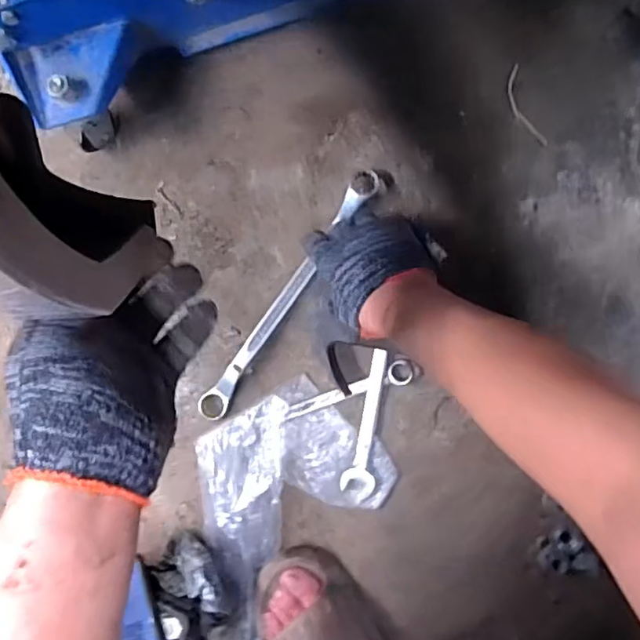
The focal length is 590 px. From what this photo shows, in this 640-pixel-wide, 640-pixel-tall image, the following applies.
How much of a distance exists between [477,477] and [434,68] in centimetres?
44.2

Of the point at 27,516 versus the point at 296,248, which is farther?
the point at 296,248

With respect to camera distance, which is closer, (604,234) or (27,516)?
(27,516)

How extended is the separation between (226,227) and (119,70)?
195 millimetres

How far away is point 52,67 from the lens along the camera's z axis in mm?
609

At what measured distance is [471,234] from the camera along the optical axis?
0.629m

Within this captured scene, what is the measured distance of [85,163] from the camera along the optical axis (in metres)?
0.694

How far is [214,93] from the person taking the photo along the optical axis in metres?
0.669

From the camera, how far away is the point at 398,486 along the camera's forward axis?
2.095ft

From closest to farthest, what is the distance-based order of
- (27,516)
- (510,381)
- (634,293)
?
1. (27,516)
2. (510,381)
3. (634,293)

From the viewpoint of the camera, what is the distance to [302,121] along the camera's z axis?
0.654 metres

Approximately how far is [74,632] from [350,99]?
22.24 inches

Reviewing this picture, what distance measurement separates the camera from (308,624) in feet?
1.994

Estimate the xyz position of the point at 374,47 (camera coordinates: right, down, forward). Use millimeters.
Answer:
(60, -298, 644)

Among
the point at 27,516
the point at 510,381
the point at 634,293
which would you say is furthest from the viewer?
the point at 634,293

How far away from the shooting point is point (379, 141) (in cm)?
65.0

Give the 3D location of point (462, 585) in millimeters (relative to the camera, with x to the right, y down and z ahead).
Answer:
(155, 290, 643)

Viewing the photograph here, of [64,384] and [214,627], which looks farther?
[214,627]

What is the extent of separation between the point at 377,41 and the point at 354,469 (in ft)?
1.529

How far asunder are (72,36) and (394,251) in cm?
40.4

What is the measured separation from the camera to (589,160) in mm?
616

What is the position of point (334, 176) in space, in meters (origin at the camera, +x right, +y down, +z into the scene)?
(0.016, -0.158, 0.650)

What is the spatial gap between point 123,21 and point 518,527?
662 mm
